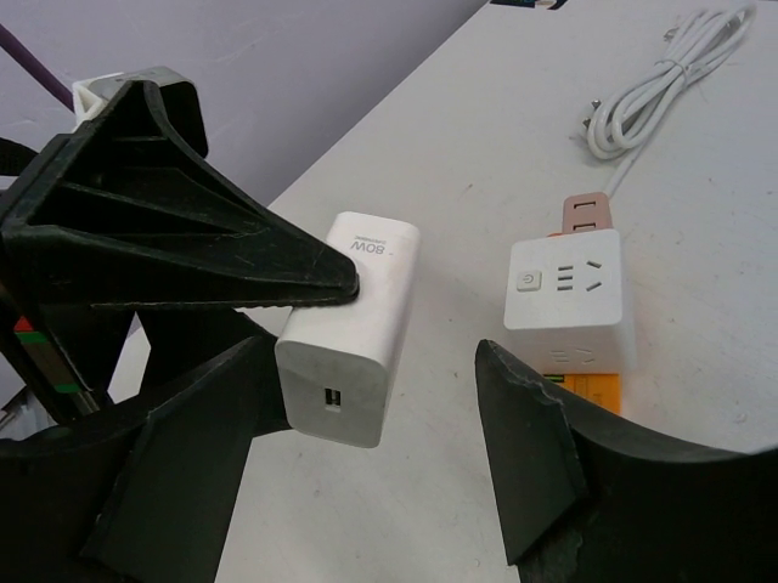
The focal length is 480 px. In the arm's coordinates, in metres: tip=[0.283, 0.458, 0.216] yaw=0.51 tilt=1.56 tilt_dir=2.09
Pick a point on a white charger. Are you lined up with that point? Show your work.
White charger: at (336, 351)
Where the gripper would land, going straight down: (369, 351)
Gap right in the image ≈ 0.002 m
Gap up in the image ≈ -0.013 m
Image right, in the arm's axes = (cos(yaw), sin(yaw)) = (cos(0.51), sin(0.51)) = (0.873, 0.488)
Image up, in the arm's axes = (-sin(yaw), cos(yaw)) = (-0.488, 0.873)
Move = gap right · image right + gap up · image up = 0.002 · (0.873, 0.488) + (-0.013) · (-0.488, 0.873) = (0.008, -0.010) m
Goal = tip + move = (0.283, 0.458) + (0.008, -0.010) = (0.291, 0.448) m
Distance to move = √(0.008² + (-0.010)²) = 0.013 m
Lined up (within 0.02 m)? 0.013 < 0.02, so yes
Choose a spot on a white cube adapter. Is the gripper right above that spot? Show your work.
White cube adapter: at (568, 298)
Where the gripper would land, going straight down: (369, 351)
Gap right in the image ≈ 0.062 m
Gap up in the image ≈ 0.073 m
Image right, in the arm's axes = (cos(yaw), sin(yaw)) = (cos(0.51), sin(0.51)) = (0.873, 0.488)
Image up, in the arm's axes = (-sin(yaw), cos(yaw)) = (-0.488, 0.873)
Move = gap right · image right + gap up · image up = 0.062 · (0.873, 0.488) + 0.073 · (-0.488, 0.873) = (0.019, 0.094) m
Goal = tip + move = (0.283, 0.458) + (0.019, 0.094) = (0.302, 0.552) m
Distance to move = √(0.019² + 0.094²) = 0.096 m
Lined up (within 0.02 m)? 0.096 ≥ 0.02, so no
